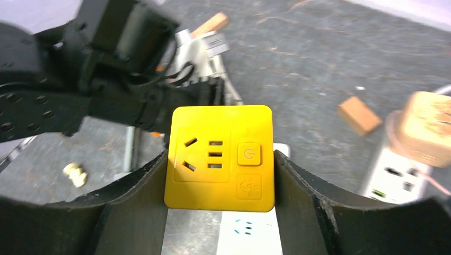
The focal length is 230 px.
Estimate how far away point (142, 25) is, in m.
0.174
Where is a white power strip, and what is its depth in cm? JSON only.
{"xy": [395, 186], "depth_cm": 26.4}
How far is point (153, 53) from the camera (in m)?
0.192
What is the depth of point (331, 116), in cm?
34.3
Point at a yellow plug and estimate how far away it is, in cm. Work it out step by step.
Position in the image: (219, 177)
Opposite edges: (168, 158), (273, 158)
Size in pixels = 273 − 168 = 105 px
Physical size ≈ 5.7 cm
Distance from the camera = focal length × physical size / size in pixels = 230 × 5.7 / 105 = 12.5 cm
